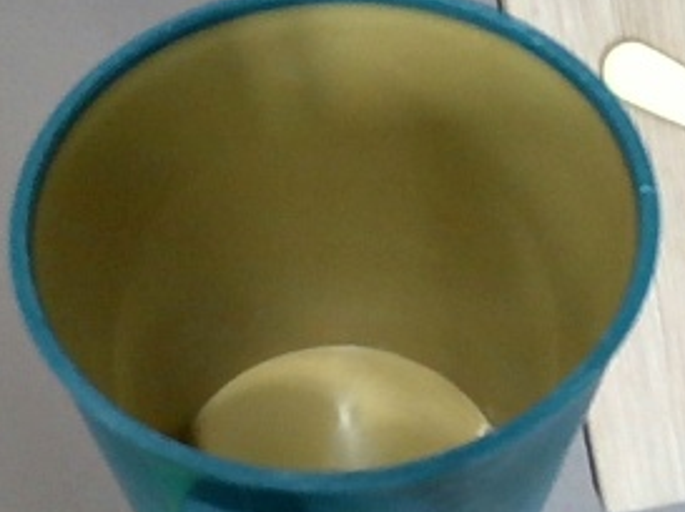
delta depth the surface at (352, 355) vs the surface at (508, 131)? In m, please. Roughly is fine.
=> roughly 0.06 m
delta depth the surface at (329, 422) vs the surface at (520, 199)? In m, please. Roughly is fine.
=> roughly 0.04 m
Is the surface at (124, 337) in front of the surface at (337, 269), as seen from the camera? Yes or no?
=> yes
